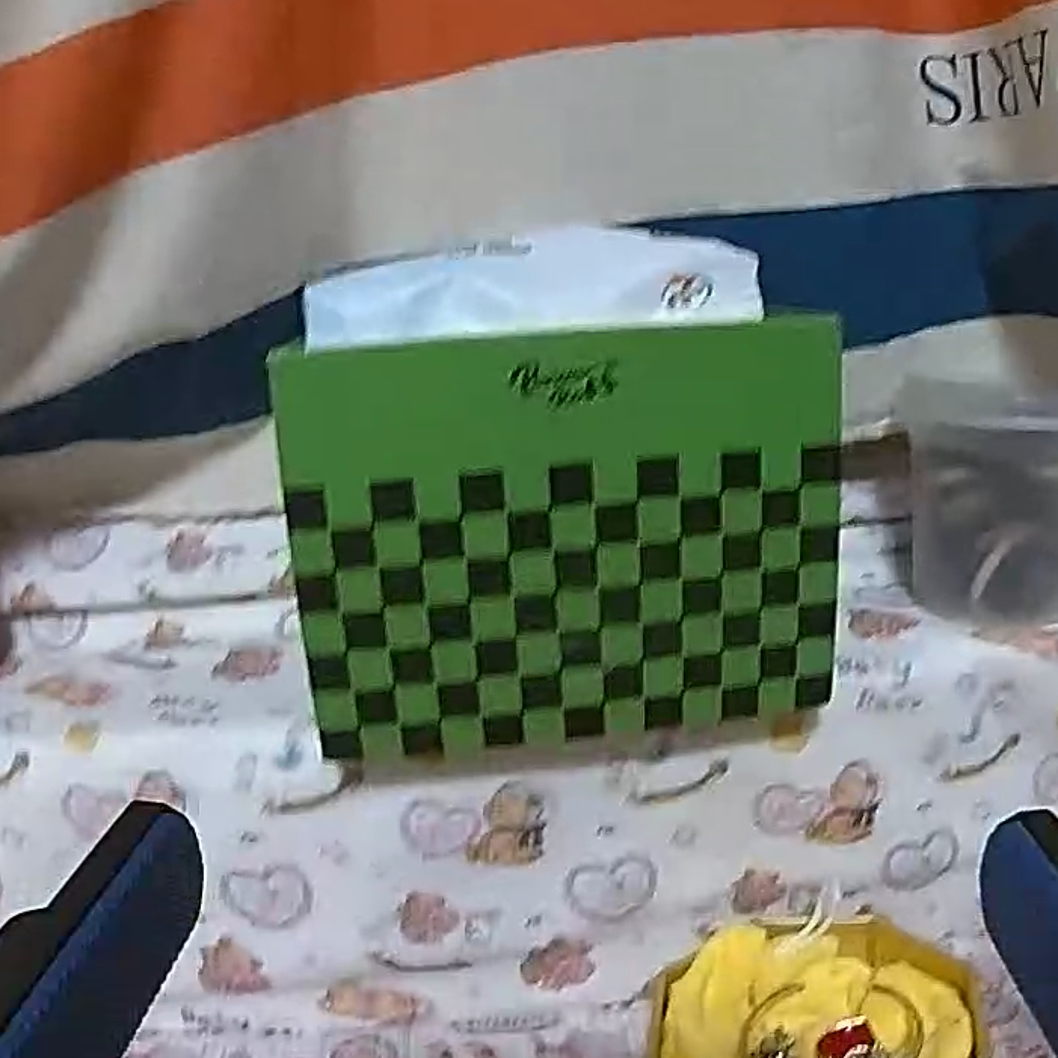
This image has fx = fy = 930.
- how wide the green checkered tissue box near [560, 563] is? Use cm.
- About 17.2 cm across.
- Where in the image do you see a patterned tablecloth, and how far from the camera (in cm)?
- [439, 895], 32.8 cm
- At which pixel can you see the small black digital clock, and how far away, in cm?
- I can't spot any small black digital clock.
